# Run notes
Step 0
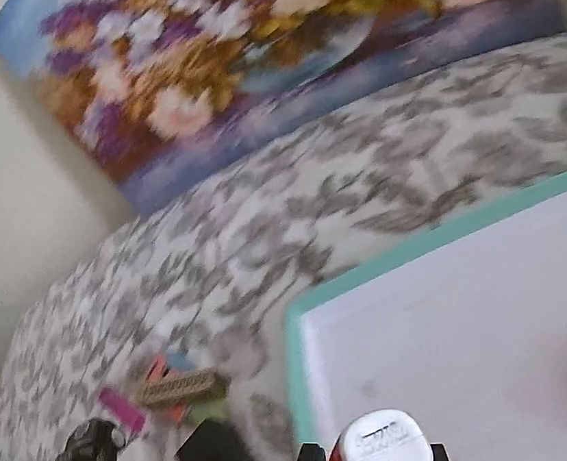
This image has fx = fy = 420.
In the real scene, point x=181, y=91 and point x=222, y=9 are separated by 0.110 m, point to point.
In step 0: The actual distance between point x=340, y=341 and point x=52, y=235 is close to 0.670 m.
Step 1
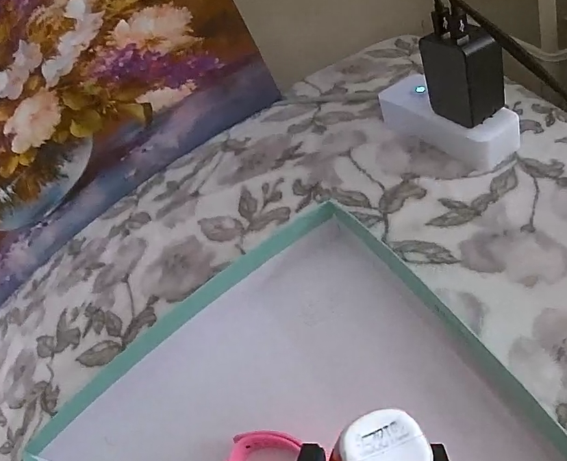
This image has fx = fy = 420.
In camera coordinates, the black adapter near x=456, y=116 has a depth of 0.275 m.
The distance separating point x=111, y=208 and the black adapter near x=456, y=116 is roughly 0.377 m.
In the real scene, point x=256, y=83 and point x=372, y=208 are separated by 0.238 m, point to point.
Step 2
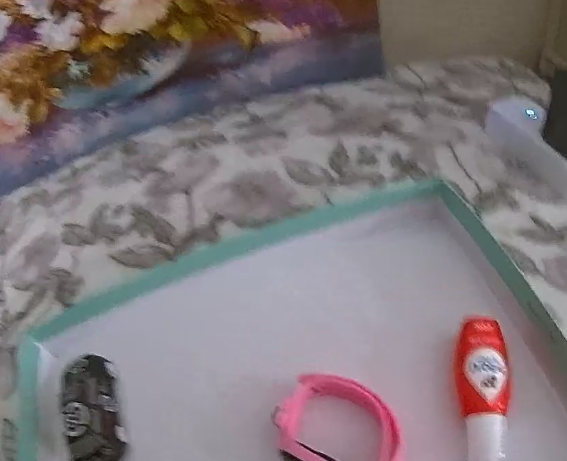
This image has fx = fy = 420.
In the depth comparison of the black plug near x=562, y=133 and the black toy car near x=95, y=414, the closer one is the black toy car.
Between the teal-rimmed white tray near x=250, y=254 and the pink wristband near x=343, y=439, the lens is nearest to the pink wristband.
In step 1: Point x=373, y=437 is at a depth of 0.083 m.
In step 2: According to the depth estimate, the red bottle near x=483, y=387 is 0.164 m from the camera.
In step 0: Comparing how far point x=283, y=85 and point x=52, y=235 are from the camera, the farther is point x=52, y=235.
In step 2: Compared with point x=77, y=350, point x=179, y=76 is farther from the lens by 0.180 m.
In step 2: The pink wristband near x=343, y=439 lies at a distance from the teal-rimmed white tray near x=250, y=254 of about 0.124 m.
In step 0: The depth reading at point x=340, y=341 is 0.258 m.
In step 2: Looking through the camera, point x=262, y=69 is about 0.440 m away.
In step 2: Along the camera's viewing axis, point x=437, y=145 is 0.336 m out.
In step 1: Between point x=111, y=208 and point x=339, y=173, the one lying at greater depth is point x=111, y=208.
